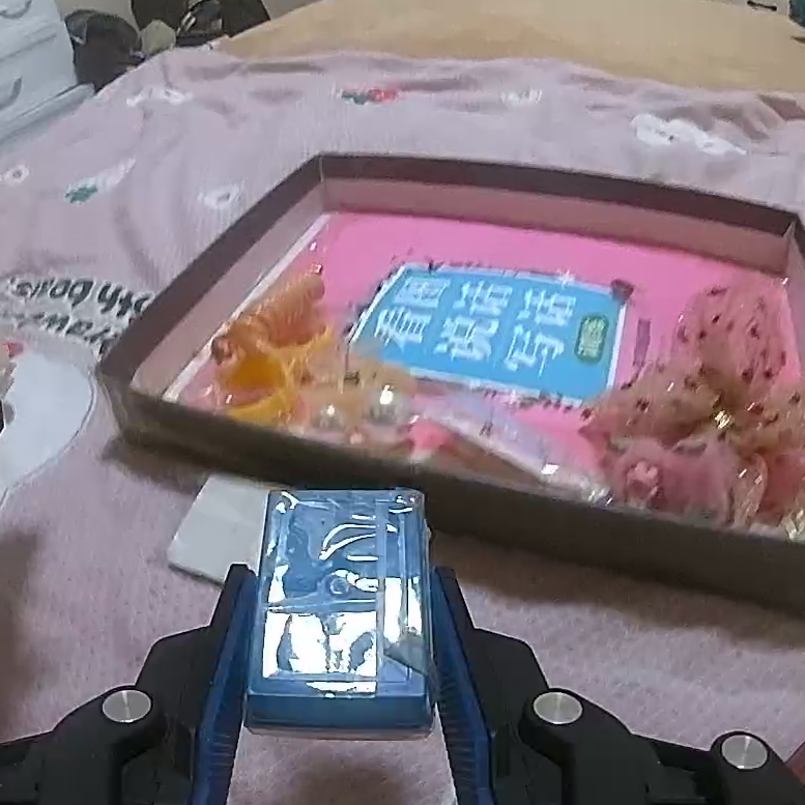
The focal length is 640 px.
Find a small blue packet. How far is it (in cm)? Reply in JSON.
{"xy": [343, 638], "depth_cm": 9.8}
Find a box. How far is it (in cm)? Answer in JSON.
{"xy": [677, 236], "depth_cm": 31.4}
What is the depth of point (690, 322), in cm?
22.4
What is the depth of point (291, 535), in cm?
11.2
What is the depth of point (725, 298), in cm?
21.0
